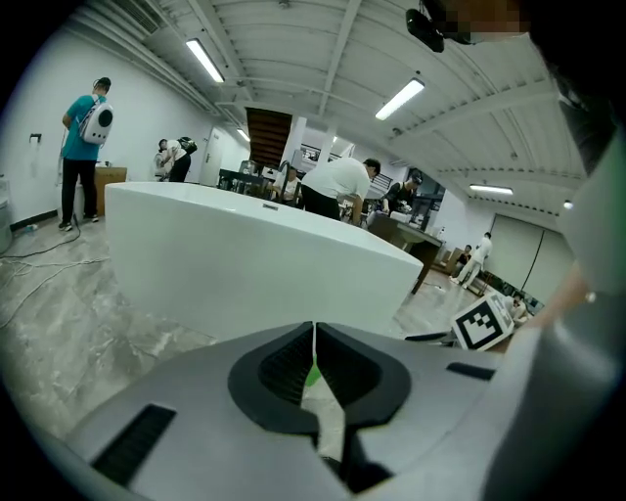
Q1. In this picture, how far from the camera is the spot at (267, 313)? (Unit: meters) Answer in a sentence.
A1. The camera is separated from the spot at (267, 313) by 0.49 meters.

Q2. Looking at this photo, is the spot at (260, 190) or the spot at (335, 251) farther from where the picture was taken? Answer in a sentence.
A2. Measured from the camera, the farther of the spot at (260, 190) and the spot at (335, 251) is the spot at (260, 190).

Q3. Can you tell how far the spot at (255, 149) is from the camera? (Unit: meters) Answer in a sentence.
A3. Seen from the camera, the spot at (255, 149) lies at a depth of 4.39 meters.

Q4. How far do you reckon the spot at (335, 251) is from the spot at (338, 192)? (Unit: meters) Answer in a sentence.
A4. The spot at (335, 251) and the spot at (338, 192) sit about 1.08 meters from each other.

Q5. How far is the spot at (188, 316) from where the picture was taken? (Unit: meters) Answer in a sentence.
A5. The scene depth at the spot at (188, 316) is 0.47 meters.

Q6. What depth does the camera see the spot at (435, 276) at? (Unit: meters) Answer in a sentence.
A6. The spot at (435, 276) lies at roughly 3.09 meters from the camera.

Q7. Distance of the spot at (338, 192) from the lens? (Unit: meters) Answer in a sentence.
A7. Looking through the camera, the spot at (338, 192) is about 1.32 meters away.

